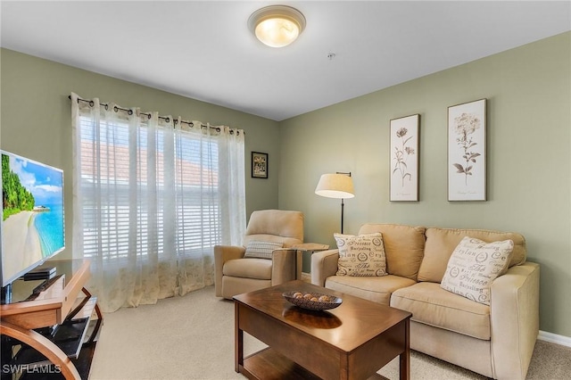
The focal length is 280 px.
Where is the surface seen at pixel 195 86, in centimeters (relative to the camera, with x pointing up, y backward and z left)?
(119, -326, 104)

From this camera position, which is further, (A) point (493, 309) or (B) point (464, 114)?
(B) point (464, 114)

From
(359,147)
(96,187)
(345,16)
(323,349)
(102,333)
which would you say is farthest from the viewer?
(359,147)

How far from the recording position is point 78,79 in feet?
9.18

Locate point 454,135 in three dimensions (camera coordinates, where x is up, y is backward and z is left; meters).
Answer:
(0.53, -2.71, -1.63)

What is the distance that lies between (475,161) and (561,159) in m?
0.56

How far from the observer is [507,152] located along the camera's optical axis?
8.00 ft

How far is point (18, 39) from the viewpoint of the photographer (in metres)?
2.29

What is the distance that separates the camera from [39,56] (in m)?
2.58

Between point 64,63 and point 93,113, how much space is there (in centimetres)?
50

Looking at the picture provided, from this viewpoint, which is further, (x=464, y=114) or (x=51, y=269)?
(x=464, y=114)

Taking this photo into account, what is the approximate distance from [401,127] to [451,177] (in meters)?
0.76

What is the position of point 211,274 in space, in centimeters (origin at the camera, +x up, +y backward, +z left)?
(-109, -365, 97)

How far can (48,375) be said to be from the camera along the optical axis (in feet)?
5.15

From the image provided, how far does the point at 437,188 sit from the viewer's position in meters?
2.85

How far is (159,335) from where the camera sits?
2324 millimetres

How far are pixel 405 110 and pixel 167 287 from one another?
132 inches

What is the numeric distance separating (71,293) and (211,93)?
2607 mm

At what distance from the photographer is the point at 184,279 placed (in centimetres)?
339

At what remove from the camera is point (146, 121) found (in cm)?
320

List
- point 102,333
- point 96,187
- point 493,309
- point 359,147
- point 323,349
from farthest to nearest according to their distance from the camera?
point 359,147
point 96,187
point 102,333
point 493,309
point 323,349

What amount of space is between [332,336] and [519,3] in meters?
2.40

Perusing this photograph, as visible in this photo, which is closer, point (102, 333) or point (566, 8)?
point (566, 8)
